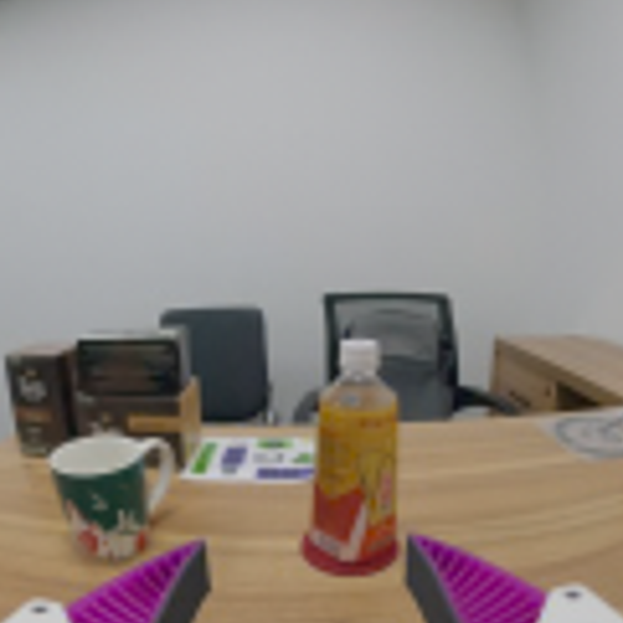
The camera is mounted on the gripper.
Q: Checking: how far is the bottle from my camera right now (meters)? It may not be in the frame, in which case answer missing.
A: 0.314 m.
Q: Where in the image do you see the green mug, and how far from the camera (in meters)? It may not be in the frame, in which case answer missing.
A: (x=105, y=491), 0.307 m
